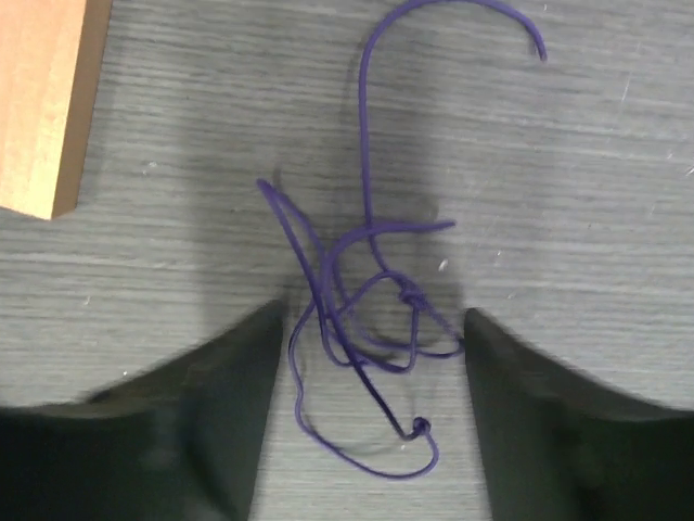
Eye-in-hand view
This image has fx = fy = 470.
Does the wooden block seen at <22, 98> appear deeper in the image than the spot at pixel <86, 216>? Nope
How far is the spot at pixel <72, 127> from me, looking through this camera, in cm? 13 cm
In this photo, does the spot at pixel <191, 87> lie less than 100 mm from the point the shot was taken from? Nope
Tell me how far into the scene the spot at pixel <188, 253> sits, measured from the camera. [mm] 148 mm
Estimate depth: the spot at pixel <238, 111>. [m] 0.14 m
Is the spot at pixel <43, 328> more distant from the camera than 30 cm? Nope
